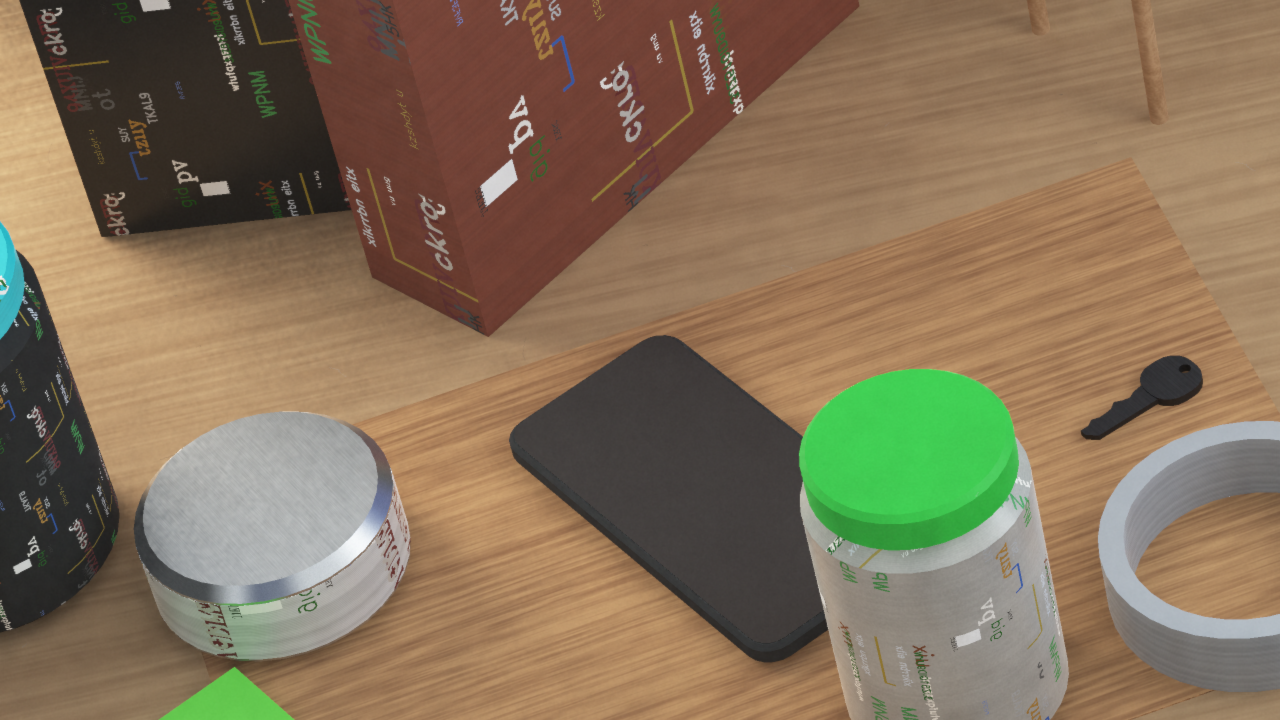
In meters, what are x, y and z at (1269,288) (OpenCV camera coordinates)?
(0.205, -0.023, 1.746)

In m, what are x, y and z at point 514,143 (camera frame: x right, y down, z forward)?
(-0.041, -0.071, 1.769)

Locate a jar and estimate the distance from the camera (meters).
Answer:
(931, 553), 1.556 meters

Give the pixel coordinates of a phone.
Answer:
(687, 489)

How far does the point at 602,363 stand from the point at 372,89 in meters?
0.121

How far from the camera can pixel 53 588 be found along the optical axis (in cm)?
173.0

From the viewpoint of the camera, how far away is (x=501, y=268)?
70.42 inches

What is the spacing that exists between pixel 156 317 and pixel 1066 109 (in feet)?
1.047

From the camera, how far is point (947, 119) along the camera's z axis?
183.4cm

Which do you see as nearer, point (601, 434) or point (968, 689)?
point (968, 689)

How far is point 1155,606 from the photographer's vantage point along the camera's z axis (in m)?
1.622

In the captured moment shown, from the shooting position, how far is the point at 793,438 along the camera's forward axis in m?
1.725

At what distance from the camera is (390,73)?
1.727 m

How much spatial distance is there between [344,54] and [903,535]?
298mm

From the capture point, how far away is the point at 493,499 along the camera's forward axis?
5.715 ft

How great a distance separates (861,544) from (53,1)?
1.289 ft

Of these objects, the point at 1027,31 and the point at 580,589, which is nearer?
the point at 580,589

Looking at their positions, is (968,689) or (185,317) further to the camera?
(185,317)

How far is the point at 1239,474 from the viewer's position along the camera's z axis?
5.498 ft
